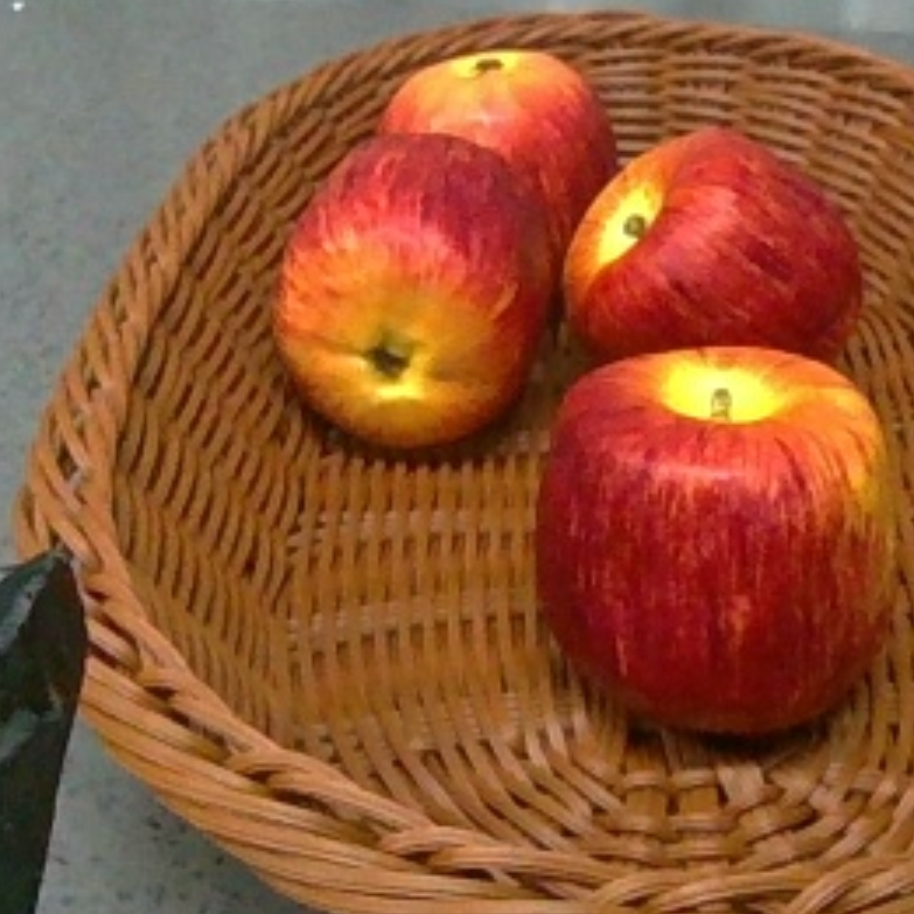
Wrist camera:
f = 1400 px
Width of the red apple located at <418, 264> please. -> 6.1 cm
Depth estimate for the apple basket located at <330, 681>, please. -> 27.2 cm
please estimate depth for the red apple located at <418, 264> -> 30.8 cm
